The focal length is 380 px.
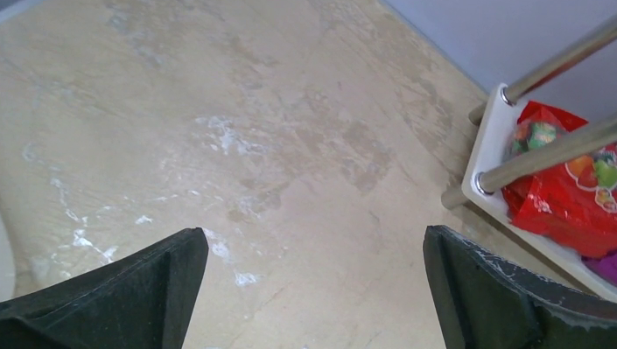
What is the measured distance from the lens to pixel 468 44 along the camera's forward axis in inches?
22.76

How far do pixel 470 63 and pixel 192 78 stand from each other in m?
0.440

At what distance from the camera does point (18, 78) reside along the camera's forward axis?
0.354 meters

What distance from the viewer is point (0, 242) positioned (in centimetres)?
27.8

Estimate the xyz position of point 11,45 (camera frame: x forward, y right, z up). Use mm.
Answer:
(362, -271, 118)

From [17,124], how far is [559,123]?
560 mm

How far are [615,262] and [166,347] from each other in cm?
49.3

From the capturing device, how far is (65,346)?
0.246 feet

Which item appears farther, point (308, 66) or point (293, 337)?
point (308, 66)

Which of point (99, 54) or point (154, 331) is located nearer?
point (154, 331)

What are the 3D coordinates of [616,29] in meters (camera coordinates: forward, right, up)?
(0.366, 0.323, 0.152)

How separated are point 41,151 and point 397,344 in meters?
0.384

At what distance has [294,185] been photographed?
412mm

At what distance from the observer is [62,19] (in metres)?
0.387

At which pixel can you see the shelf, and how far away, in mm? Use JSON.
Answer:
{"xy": [487, 148], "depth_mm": 447}

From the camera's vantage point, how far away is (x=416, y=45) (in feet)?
1.867

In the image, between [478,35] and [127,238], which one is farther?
[478,35]

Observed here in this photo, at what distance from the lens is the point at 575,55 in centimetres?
40.8
